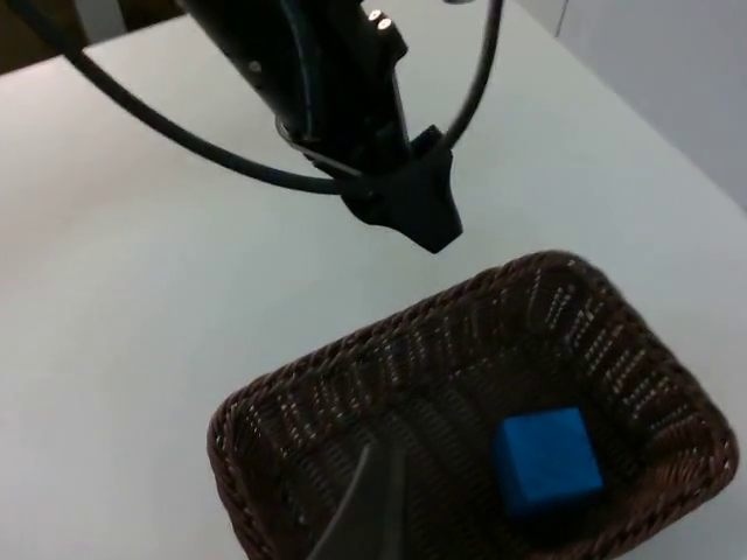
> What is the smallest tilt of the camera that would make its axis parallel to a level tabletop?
57 degrees
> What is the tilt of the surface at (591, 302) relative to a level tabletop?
72 degrees
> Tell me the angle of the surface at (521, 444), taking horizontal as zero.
2 degrees
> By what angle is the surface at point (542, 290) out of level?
74 degrees
